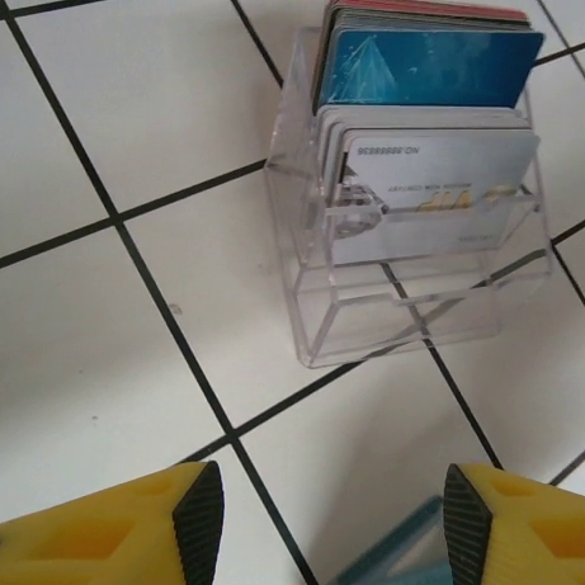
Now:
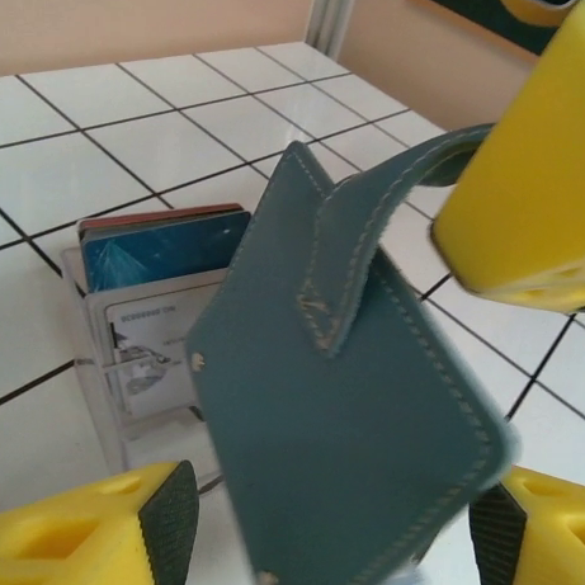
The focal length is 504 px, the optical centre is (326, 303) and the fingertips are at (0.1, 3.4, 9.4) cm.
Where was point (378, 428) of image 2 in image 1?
out of view
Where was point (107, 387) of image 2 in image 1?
[306, 215]
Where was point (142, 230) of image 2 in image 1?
[410, 29]
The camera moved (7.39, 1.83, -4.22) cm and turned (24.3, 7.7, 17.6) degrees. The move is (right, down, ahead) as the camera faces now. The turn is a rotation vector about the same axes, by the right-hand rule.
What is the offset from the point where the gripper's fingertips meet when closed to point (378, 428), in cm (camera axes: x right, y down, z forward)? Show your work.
Match in image 1: out of view, so can't triangulate
Depth by eye: about 9.2 cm
Right of the camera = (x - centre x) * depth / focal length = (378 - 326) * 9.2 / 504 = 0.9 cm
Down from the camera = (y - centre y) * depth / focal length = (428 - 303) * 9.2 / 504 = 2.3 cm
Offset = (right, down, depth) - fingertips = (0.9, 2.3, 9.2) - (0.1, 3.4, 9.4) = (0.8, -1.1, -0.2) cm
Between the fingers? maybe
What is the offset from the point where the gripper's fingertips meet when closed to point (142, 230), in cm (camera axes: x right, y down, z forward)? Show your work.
Match in image 1: (410, 29)
Lens distortion: small
Corrected for the turn = (410, 29) rotated by (-24.3, -7.7, -17.6) degrees = (290, 263)
Disparity in x = 290 - 142 = 148 px
Pixels from centre = 290 - 326 = -36 px
Depth = (focal length * move right - pixels from centre * move ahead) / disparity = (504 * 7.39 - (-36) * (-4.22)) / 148 = (3724.56 - 151.92) / 148 = 3572.64 / 148 = 24.1 cm
Right of the camera = (x - centre x) * depth / focal length = (142 - 326) * 24.1 / 504 = -8.8 cm
Down from the camera = (y - centre y) * depth / focal length = (230 - 303) * 24.1 / 504 = -3.5 cm
Offset = (right, down, depth) - fingertips = (-8.8, -3.5, 24.1) - (0.1, 3.4, 9.4) = (-8.9, -6.9, 14.7) cm
Between the fingers? no
